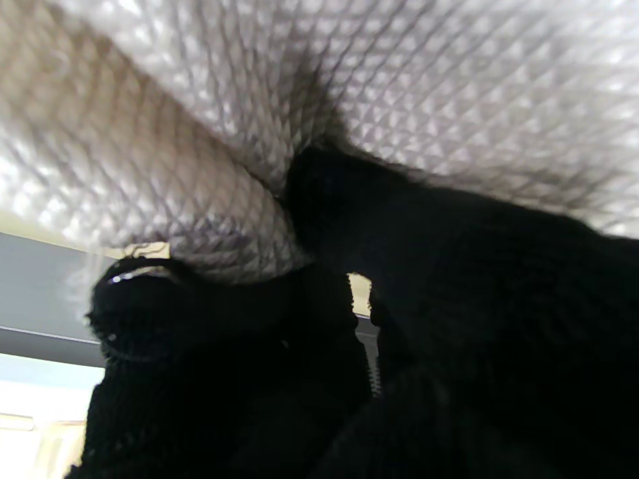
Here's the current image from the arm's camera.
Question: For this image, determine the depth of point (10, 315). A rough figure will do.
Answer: That's 40 cm.

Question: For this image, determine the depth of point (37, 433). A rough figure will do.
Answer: That's 38 cm.

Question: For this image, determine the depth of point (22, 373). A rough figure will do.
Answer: That's 37 cm.

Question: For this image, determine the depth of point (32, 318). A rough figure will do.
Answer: That's 40 cm.

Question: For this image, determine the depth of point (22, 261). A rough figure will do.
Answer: That's 42 cm.

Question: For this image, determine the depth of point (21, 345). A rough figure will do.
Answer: That's 39 cm.

